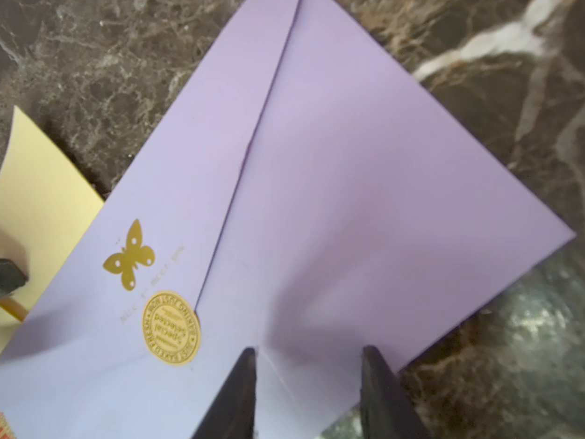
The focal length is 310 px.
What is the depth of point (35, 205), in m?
0.139
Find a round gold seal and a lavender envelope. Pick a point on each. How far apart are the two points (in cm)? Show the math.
Round gold seal: pixel (171, 331), depth ≈ 11.8 cm
Lavender envelope: pixel (311, 193), depth ≈ 9.9 cm
Gap across the image ≈ 7.1 cm
Depth gap = 11.8 - 9.9 = 1.9 cm
Straight-line distance = √(gap across the image² + depth gap²) = √(7.1² + 1.9²) = 7.3 cm
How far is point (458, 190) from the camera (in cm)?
8.6
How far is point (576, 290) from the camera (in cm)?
7.9
